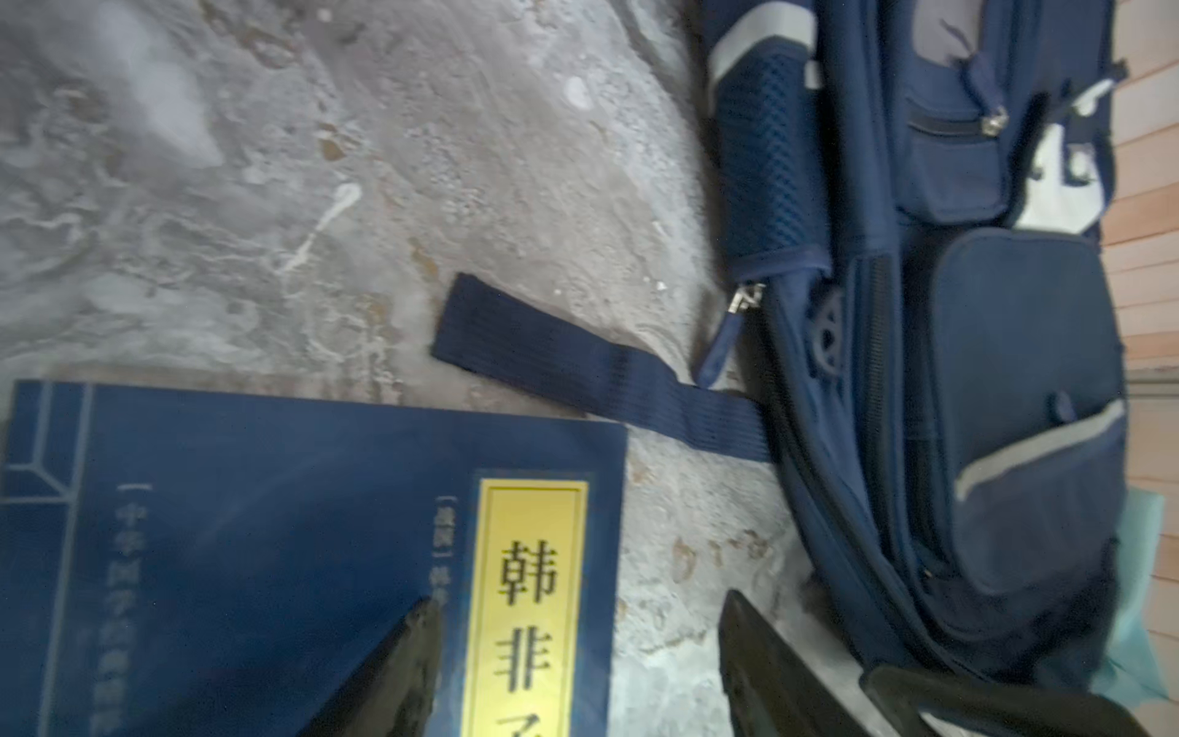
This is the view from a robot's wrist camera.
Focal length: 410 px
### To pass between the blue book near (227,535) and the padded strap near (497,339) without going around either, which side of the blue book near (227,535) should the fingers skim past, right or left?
right

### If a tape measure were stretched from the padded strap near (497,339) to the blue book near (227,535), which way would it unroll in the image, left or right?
left

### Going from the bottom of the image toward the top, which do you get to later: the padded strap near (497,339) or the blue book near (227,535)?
the padded strap

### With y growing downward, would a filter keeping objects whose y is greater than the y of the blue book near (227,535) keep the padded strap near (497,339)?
no

